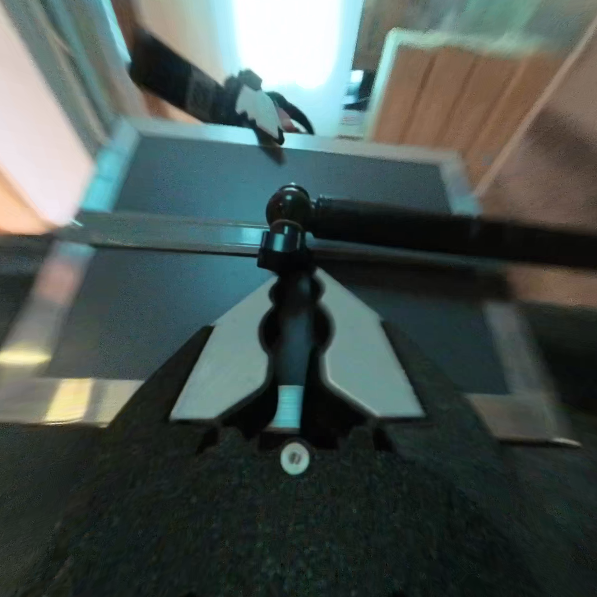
1. Estimate the camera's range to the black clamp knob at [285, 245].
A) 22 centimetres
B) 13 centimetres
C) 35 centimetres
B
2. Estimate the camera's range to the ball joint at [287, 205].
A) 30 centimetres
B) 14 centimetres
B
3. Estimate the camera's range to the pole at [452, 233].
A) 7 centimetres
B) 11 centimetres
C) 5 centimetres
D) 15 centimetres
D
4. Estimate the camera's range to the spot at pixel [45, 543].
A) 12 centimetres
B) 19 centimetres
C) 30 centimetres
A
